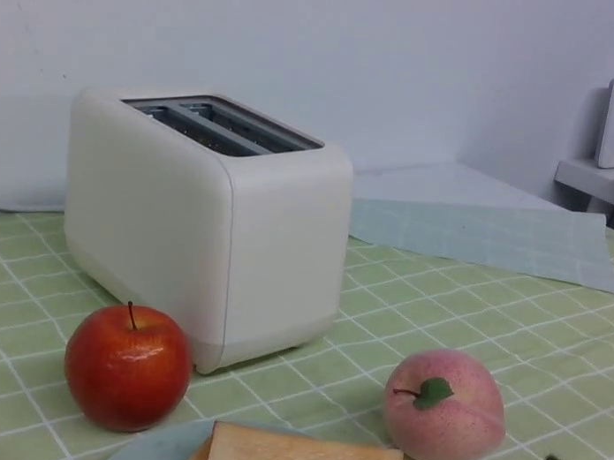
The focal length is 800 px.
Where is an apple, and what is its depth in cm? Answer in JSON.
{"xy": [127, 361], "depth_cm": 47.3}
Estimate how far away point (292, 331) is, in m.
0.58
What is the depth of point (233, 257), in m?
0.51
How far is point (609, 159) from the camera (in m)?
1.29
